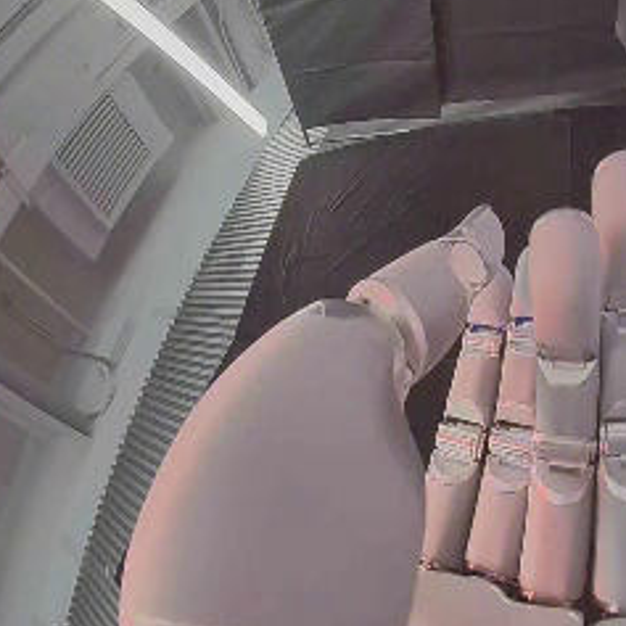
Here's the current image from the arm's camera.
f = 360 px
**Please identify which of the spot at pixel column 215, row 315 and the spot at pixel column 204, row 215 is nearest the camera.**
the spot at pixel column 215, row 315

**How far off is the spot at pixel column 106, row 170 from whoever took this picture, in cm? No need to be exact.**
162 centimeters

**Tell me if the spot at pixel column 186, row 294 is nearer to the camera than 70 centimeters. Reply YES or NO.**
NO

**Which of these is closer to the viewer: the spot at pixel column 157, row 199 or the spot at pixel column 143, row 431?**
the spot at pixel column 143, row 431

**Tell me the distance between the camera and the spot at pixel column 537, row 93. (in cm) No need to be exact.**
89 centimeters

